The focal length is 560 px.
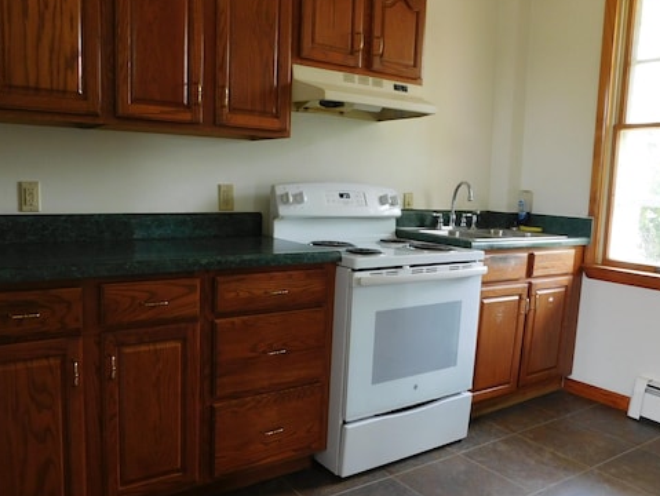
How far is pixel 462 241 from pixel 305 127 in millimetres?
958

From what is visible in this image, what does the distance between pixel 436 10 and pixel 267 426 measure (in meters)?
2.54

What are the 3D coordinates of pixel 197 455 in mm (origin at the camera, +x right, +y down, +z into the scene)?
(-470, 736, 1926)

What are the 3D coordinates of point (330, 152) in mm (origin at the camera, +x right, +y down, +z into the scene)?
(-3, -498, 2918)

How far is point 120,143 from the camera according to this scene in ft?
7.42

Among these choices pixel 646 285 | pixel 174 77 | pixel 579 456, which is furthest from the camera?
pixel 646 285

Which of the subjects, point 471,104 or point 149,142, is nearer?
point 149,142

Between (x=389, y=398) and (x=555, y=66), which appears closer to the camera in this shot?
(x=389, y=398)

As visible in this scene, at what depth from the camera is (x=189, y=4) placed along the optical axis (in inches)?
79.6

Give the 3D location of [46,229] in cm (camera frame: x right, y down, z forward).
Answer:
(-109, -7, 208)

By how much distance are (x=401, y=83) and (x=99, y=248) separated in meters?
1.56

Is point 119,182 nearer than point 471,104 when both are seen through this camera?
Yes

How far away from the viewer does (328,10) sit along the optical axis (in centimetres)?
243

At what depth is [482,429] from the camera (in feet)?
9.28

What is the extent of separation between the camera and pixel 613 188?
3.29m

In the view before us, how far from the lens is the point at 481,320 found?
9.13ft

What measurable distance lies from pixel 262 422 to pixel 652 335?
223cm

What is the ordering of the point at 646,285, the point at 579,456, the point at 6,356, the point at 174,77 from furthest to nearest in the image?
the point at 646,285 > the point at 579,456 > the point at 174,77 > the point at 6,356

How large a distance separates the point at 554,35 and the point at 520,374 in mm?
2060

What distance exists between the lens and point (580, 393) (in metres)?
3.36

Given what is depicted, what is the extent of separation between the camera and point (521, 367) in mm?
3055

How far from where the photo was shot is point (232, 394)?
6.48 feet

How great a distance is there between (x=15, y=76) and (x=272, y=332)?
119 cm
